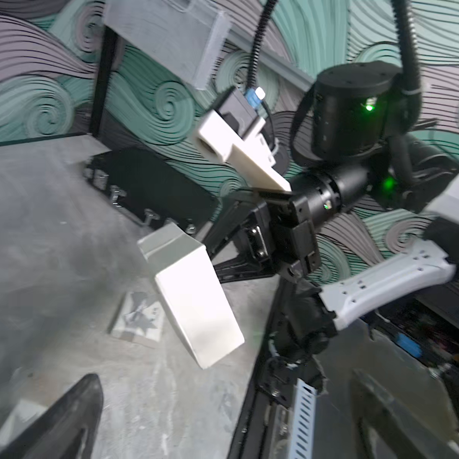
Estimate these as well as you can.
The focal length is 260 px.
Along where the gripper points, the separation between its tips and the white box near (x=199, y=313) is 57 mm.
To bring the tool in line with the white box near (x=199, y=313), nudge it left.
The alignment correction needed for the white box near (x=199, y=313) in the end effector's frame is 15 mm to the left and 22 mm down.
